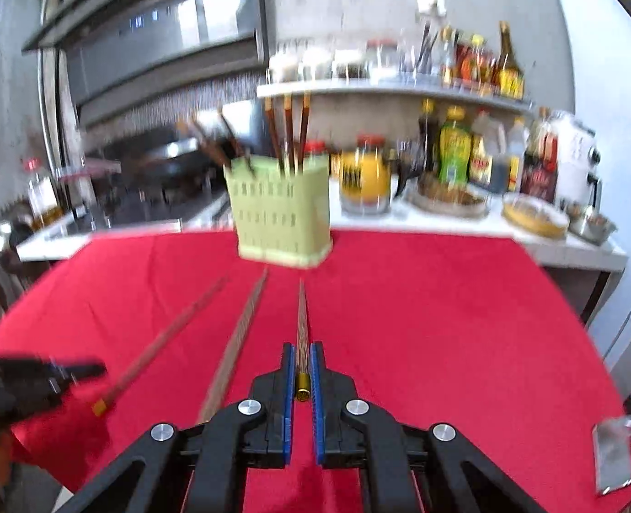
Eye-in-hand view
the spot at pixel (142, 373) or the holder at pixel (279, 218) in front: The spot at pixel (142, 373)
the spot at pixel (309, 298) depth value: 33 centimetres
the spot at pixel (142, 373) ↔ the holder at pixel (279, 218) distance: 26 centimetres
farther from camera (the spot at pixel (192, 158) vs the spot at pixel (95, 204)): The spot at pixel (95, 204)
nearer item, the spot at pixel (185, 418) vs the spot at pixel (313, 68): The spot at pixel (185, 418)
the spot at pixel (221, 302) depth: 33 centimetres
